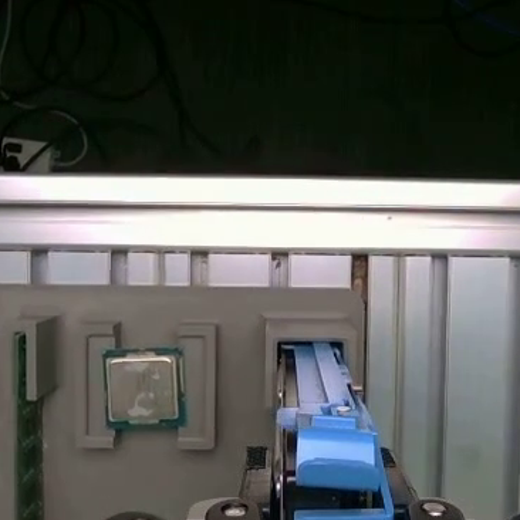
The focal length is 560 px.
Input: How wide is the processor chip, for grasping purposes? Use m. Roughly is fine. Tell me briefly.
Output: 0.04 m
